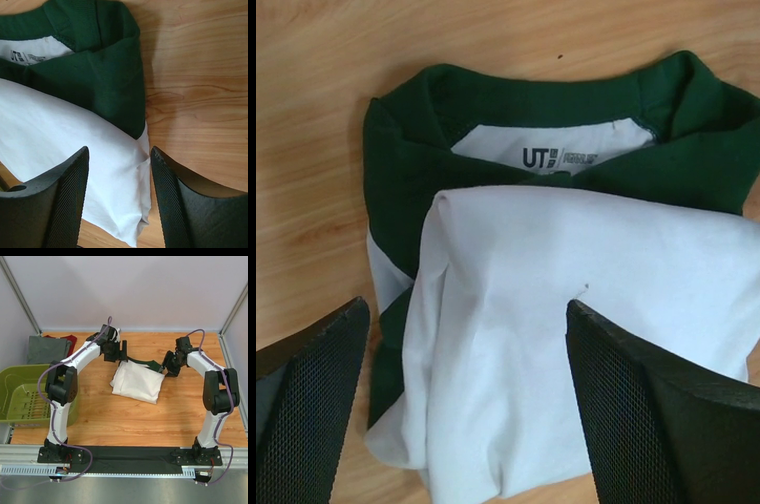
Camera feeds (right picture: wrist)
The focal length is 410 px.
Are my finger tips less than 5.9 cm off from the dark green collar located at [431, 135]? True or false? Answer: False.
